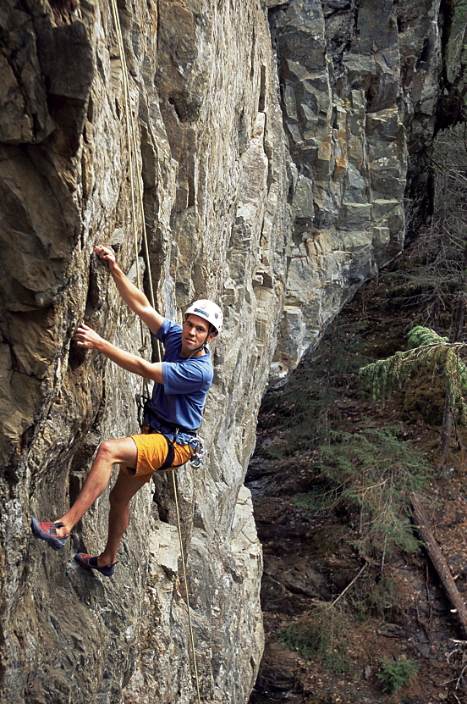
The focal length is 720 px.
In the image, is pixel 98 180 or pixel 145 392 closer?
pixel 98 180

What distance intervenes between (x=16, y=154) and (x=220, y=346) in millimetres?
6079

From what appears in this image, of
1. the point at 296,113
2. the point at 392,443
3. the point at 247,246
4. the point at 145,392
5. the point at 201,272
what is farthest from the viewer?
the point at 392,443

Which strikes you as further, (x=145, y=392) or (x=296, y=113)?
(x=296, y=113)

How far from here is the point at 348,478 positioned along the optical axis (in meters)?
15.7

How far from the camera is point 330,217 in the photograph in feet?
44.3

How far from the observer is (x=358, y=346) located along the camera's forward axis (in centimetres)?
1801

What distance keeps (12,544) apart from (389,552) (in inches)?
491

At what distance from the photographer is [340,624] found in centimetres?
1423

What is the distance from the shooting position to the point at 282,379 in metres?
13.7

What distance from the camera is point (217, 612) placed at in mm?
8952

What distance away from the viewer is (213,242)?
829 centimetres

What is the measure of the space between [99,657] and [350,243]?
1041 centimetres

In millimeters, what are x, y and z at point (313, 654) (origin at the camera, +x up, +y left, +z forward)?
(-5735, -1517, 13871)

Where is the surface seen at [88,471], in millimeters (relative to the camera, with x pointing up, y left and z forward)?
(-848, 1033, 5146)

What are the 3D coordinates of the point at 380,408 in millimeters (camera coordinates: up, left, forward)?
(-1481, -3841, 19036)

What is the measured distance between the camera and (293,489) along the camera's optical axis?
17.7 m

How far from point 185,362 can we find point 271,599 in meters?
11.5

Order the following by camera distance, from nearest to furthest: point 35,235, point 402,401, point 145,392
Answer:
point 35,235 → point 145,392 → point 402,401

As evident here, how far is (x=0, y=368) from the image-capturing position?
378 centimetres

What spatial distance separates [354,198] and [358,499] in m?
6.01

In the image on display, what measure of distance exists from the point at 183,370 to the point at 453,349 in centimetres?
395

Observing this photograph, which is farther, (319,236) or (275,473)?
(275,473)
